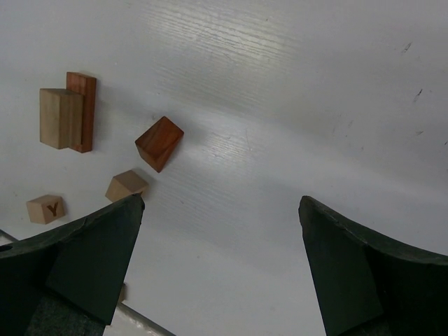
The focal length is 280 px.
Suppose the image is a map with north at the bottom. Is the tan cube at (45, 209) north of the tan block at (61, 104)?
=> Yes
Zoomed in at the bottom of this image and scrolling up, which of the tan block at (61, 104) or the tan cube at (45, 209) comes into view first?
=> The tan cube
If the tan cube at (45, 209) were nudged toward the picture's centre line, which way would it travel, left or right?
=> Right
